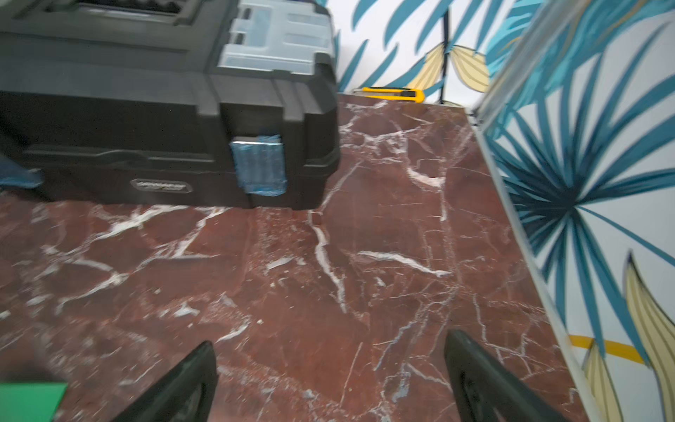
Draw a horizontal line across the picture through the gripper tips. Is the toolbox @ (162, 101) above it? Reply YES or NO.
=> YES
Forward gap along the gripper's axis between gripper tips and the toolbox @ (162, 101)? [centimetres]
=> Roughly 14.7 centimetres
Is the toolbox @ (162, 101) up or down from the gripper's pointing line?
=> Up
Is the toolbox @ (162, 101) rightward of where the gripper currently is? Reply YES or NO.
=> NO
